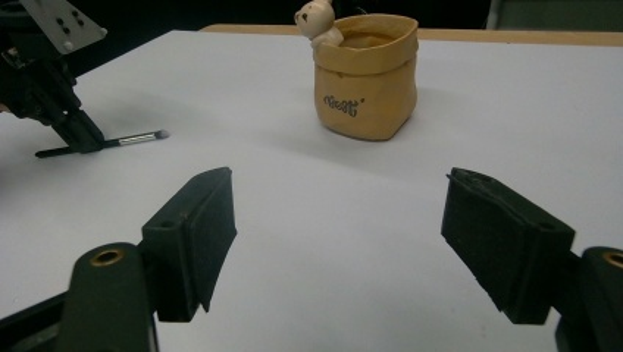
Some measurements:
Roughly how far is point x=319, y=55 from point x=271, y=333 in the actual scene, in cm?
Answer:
18.5 cm
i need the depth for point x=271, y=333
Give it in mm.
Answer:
159 mm
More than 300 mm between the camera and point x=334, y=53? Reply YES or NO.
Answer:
NO
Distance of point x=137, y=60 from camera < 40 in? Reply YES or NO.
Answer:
YES
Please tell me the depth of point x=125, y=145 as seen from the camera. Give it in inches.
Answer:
12.9 in
